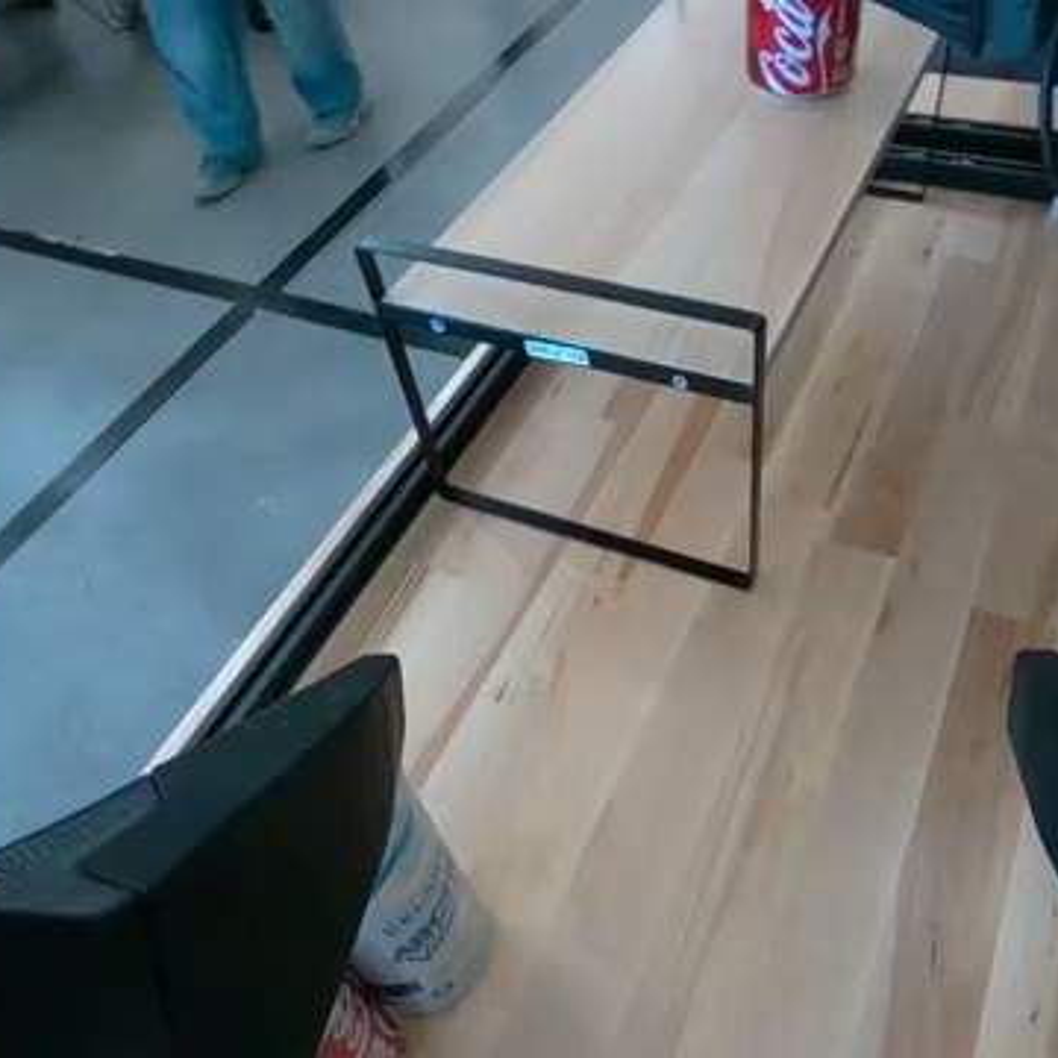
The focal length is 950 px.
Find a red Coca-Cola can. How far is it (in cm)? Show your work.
Pixel: (809, 60)
Endpoints: (750, 49), (856, 49)
Apparent size = 856 - 750 = 106 px
Physical size ≈ 6.1 cm
Depth = focal length × physical size / apparent size = 950 × 6.1 / 106 = 54.7 cm
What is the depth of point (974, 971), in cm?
38.8
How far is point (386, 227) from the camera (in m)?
2.324
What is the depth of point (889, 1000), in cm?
38.4
